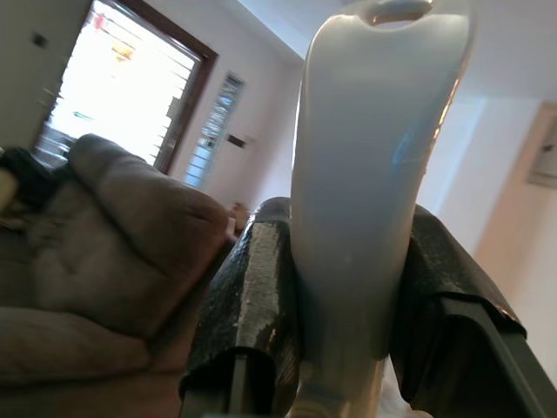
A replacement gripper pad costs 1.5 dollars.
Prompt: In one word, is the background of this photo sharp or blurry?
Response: Blurry

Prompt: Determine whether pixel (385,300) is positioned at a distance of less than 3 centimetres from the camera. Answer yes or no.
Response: No

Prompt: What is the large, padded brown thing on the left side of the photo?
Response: A sofa or armchair

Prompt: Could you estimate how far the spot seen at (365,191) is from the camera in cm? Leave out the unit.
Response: 6.0

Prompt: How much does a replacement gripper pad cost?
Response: A replacement gripper pad costs 1.5 dollars.

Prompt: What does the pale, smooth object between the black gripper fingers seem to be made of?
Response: It seems to be made of plastic.

